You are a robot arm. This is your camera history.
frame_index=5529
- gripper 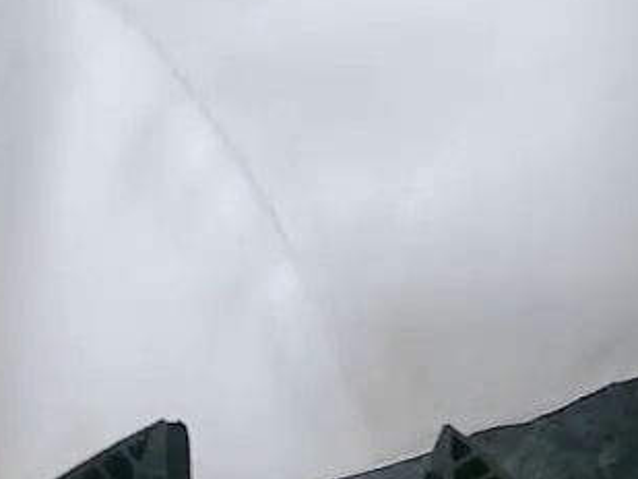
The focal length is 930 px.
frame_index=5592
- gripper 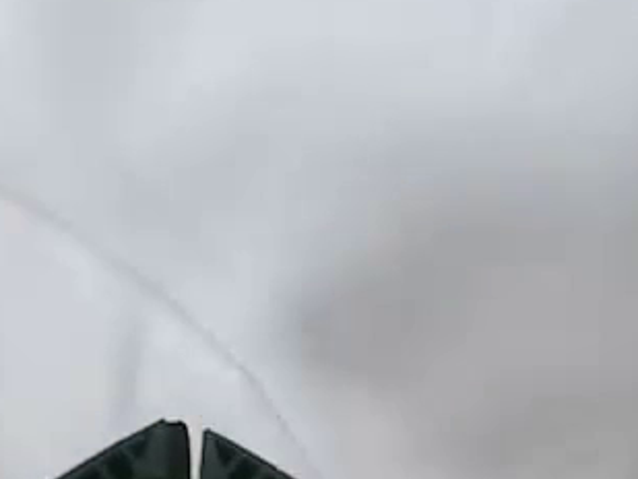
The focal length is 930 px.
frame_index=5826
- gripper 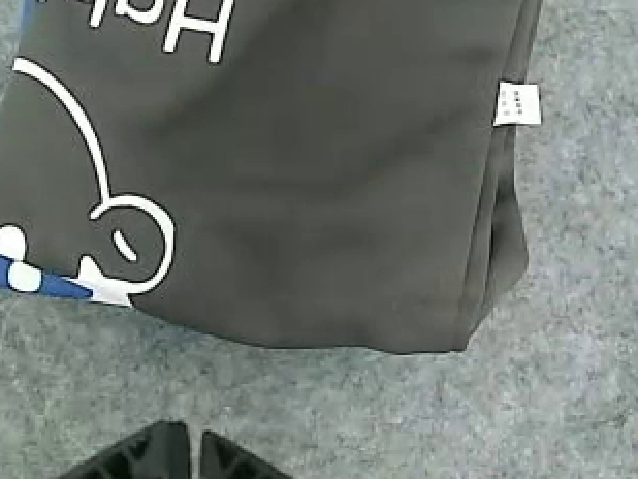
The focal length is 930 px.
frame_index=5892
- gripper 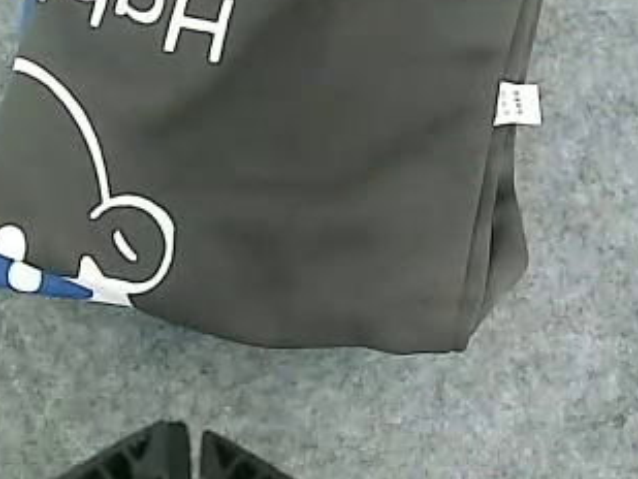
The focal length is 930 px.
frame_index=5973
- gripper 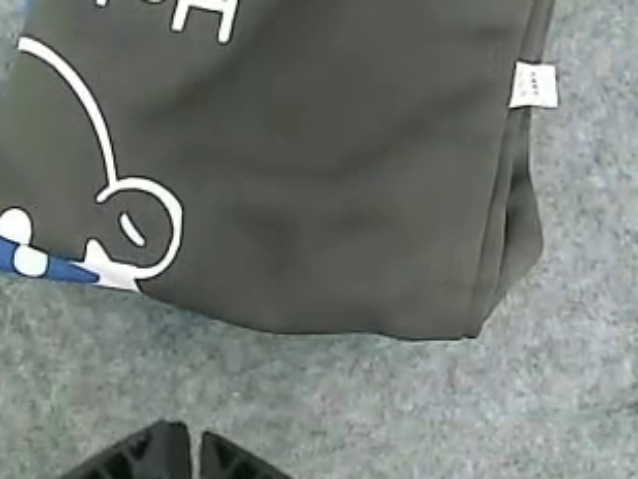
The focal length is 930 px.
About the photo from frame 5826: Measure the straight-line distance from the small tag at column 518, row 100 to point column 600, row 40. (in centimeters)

8.3 cm

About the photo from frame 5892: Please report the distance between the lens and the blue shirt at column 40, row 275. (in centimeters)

27.2 cm

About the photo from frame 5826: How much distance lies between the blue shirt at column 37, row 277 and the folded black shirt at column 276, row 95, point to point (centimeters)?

8.8 cm

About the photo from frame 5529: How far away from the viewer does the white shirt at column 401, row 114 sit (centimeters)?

18.5 cm

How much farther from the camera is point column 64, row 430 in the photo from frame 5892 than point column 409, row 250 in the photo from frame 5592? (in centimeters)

13.6 cm

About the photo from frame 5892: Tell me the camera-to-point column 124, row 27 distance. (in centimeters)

26.4 cm

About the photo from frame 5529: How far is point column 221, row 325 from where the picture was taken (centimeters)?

19.3 cm

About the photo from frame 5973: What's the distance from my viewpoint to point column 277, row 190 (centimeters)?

25.9 cm

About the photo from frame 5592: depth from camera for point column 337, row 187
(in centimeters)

13.8 cm

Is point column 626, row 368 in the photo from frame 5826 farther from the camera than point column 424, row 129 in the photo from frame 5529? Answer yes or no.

Yes

